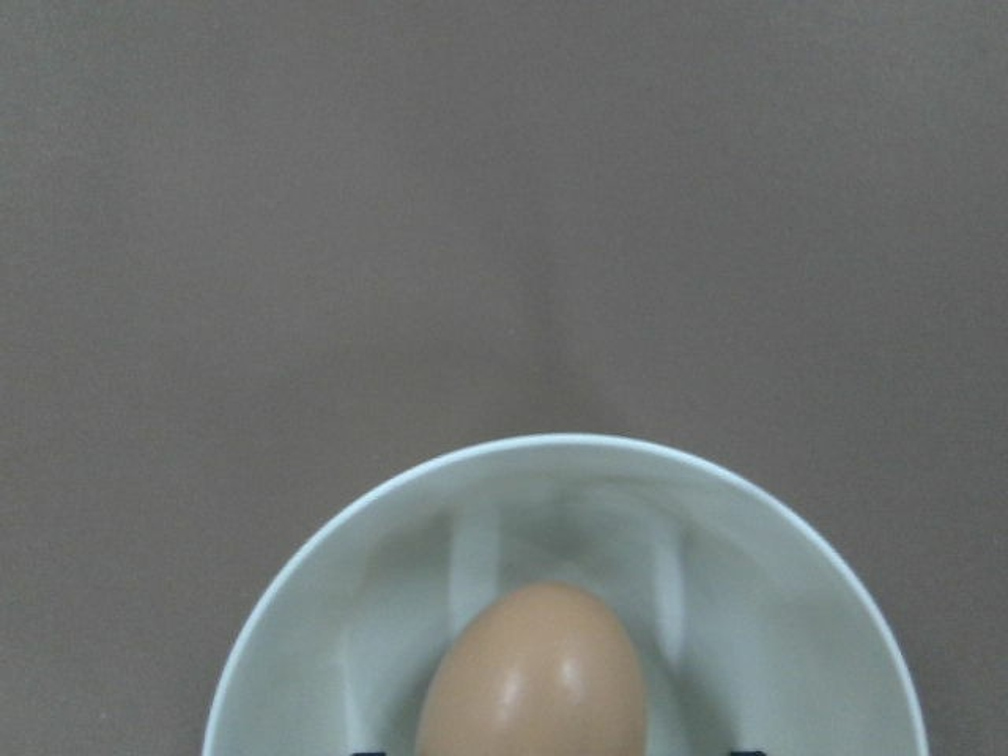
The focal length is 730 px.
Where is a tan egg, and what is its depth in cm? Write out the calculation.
Position in the image: (534, 670)
Opposite edges: (438, 669), (640, 669)
Span in the image = 640 − 438 = 202 px
Actual span ≈ 3.9 cm
Depth = focal length × actual span / span in the image = 730 × 3.9 / 202 = 14.1 cm
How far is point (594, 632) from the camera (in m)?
0.139
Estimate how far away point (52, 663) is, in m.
0.167
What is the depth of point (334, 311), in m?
0.170
